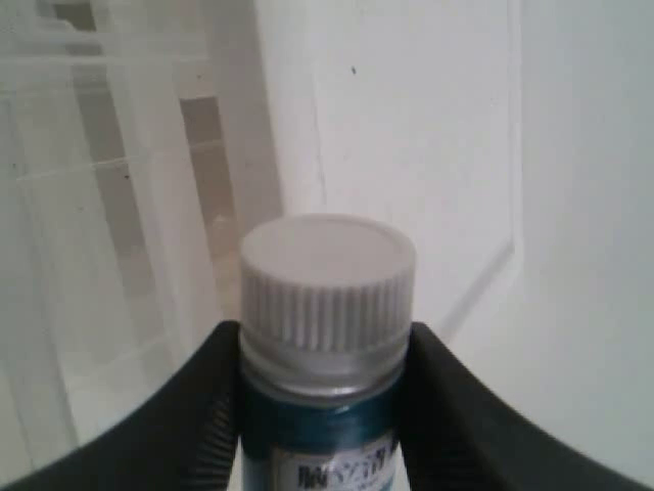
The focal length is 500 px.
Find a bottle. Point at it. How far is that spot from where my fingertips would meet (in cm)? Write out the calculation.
Where the fingertips would meet: pixel (323, 358), depth: about 12.0 cm
Bottle: pixel (291, 365), depth: about 9.4 cm
Ahead = object depth - fingertip depth = 9.4 - 12.0 = -2.6 cm
Right of the fingertips: about -0.6 cm
Down from the fingertips: about -0.6 cm
Total distance = sqrt(ahead^2 + right^2 + down^2) = sqrt((-2.6)^2 + (-0.6)^2 + (-0.6)^2) = 2.7 cm
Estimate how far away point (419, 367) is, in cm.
9.6
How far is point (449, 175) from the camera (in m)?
0.229
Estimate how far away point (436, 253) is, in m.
0.220
